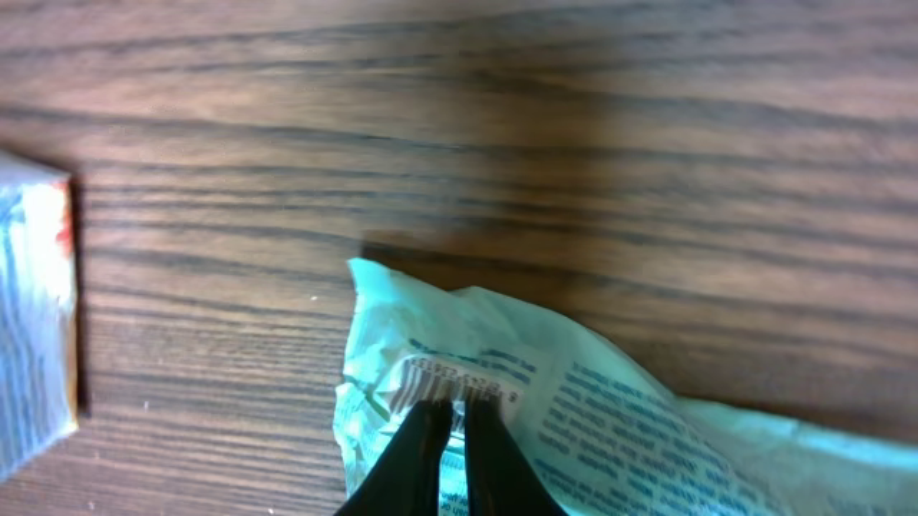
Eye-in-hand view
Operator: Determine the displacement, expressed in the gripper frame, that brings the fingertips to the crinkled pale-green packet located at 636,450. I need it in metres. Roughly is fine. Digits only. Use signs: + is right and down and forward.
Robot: (+0.04, +0.00, +0.00)
